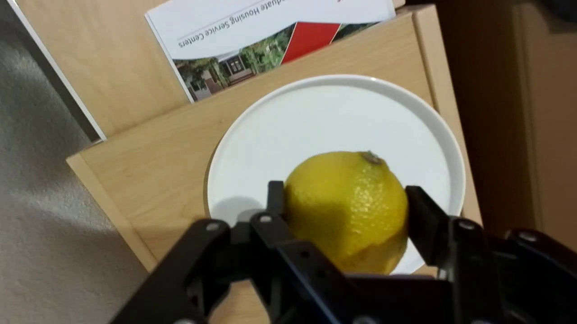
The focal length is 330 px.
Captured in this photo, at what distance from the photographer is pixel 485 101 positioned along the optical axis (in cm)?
38.3

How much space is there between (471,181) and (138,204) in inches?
14.45

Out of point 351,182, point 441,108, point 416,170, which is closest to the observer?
point 351,182

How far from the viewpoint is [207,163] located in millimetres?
366

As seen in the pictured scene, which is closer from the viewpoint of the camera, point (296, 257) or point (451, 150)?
point (296, 257)

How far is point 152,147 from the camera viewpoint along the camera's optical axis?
14.22 inches

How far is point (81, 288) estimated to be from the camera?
17.89 inches

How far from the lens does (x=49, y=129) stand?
492 millimetres

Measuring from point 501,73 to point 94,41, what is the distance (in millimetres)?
431

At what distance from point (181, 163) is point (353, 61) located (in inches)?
8.31

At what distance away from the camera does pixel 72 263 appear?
454 mm

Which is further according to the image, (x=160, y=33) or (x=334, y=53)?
(x=160, y=33)

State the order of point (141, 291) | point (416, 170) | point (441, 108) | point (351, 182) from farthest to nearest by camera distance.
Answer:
point (416, 170) → point (441, 108) → point (351, 182) → point (141, 291)

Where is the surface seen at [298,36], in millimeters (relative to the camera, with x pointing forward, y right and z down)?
(338, 10, -131)

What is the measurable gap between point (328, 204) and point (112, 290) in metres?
0.49

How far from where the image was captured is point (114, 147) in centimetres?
36.1

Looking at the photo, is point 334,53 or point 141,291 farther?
point 334,53

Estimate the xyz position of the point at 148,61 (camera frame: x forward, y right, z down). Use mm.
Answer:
(354, -149, -110)

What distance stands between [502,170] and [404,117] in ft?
0.61

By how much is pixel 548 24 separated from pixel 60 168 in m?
0.62

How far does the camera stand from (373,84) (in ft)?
1.00

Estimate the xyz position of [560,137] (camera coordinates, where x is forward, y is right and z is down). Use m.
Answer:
(0.352, 0.290, -0.027)

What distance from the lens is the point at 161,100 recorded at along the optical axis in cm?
37.0
